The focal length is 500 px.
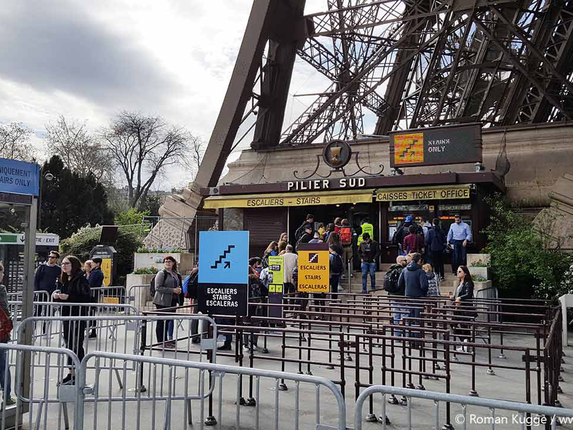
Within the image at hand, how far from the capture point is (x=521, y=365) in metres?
8.42

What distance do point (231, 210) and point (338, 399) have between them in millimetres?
19533

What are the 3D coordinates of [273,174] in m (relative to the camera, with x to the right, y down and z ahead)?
(-0.70, -2.22, 27.02)

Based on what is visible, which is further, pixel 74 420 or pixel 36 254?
pixel 36 254

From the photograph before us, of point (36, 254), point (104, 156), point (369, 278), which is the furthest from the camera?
point (104, 156)

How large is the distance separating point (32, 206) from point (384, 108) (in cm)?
2731

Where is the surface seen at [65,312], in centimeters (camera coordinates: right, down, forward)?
(-415, 184, 971)

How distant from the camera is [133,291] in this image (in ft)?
54.8

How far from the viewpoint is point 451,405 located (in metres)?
6.08

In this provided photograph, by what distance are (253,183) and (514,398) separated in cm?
2215

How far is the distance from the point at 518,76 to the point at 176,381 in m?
23.3

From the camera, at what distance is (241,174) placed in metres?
28.0

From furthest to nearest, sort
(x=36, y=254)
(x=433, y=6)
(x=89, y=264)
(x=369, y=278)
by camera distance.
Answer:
1. (x=433, y=6)
2. (x=36, y=254)
3. (x=369, y=278)
4. (x=89, y=264)

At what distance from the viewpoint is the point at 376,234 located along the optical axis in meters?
19.6

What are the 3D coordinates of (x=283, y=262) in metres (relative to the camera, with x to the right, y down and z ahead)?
(-0.07, 1.19, 12.50)

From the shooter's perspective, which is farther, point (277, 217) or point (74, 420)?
point (277, 217)

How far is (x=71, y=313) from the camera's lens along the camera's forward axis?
31.1ft

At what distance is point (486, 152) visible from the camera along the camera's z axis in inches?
872

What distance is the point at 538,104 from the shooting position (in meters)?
24.1

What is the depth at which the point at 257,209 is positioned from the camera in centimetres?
2173

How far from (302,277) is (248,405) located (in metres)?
5.49

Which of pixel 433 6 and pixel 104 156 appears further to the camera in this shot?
pixel 104 156

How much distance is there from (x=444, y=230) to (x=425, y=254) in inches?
125
